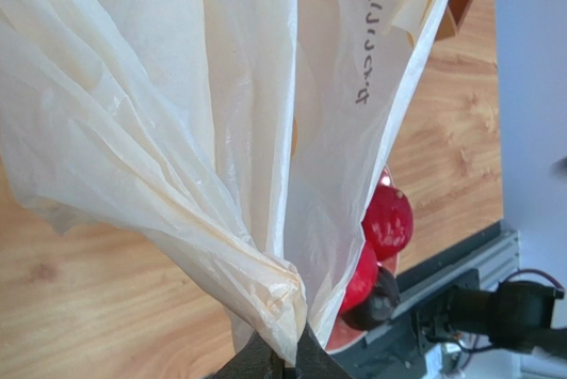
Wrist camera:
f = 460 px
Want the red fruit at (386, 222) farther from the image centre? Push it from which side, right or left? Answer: left
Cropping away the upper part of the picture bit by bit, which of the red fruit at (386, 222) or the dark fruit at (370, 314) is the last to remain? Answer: the dark fruit
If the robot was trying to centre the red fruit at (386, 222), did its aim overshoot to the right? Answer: no
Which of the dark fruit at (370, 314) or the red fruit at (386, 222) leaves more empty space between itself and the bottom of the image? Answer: the red fruit
